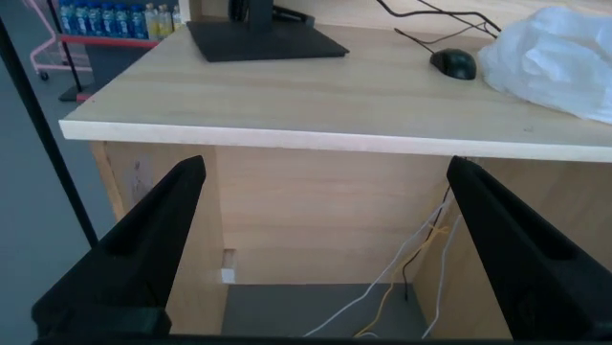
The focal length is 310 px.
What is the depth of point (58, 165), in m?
0.64
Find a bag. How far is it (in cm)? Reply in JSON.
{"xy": [547, 58], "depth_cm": 34.2}
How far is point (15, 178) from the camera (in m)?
1.35
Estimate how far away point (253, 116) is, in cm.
32.1
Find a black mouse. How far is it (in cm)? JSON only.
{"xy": [453, 61], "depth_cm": 45.9}
